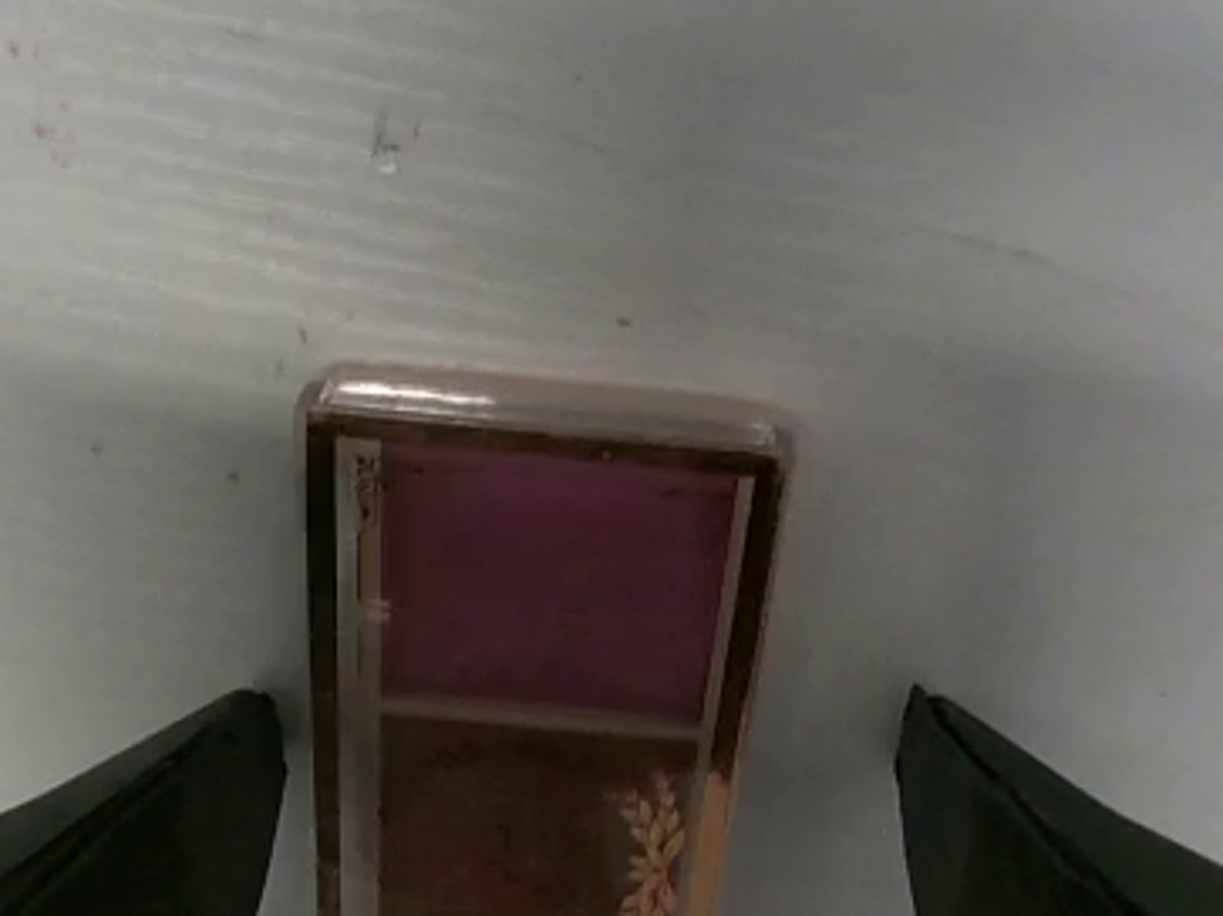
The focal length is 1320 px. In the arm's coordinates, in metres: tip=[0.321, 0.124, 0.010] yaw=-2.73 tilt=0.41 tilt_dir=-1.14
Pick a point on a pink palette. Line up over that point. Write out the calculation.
Pink palette: at (534, 809)
Where the gripper would land: (588, 725)
Error right in the picture ≈ -0.006 m
Error up in the picture ≈ -0.008 m
Picture right, in the arm's axes = (cos(yaw), sin(yaw)) = (cos(-2.73), sin(-2.73)) = (-0.916, -0.400)
Picture up, in the arm's axes = (-sin(yaw), cos(yaw)) = (0.400, -0.916)
Move = error right · picture right + error up · picture up = -0.006 · (-0.916, -0.400) + (-0.008) · (0.400, -0.916) = (0.002, 0.010) m
New position = tip + move = (0.321, 0.124) + (0.002, 0.010) = (0.323, 0.134) m
Distance to move = √(0.002² + 0.010²) = 0.010 m
Lined up before moving (within 0.02 m)? 0.010 < 0.02, so yes
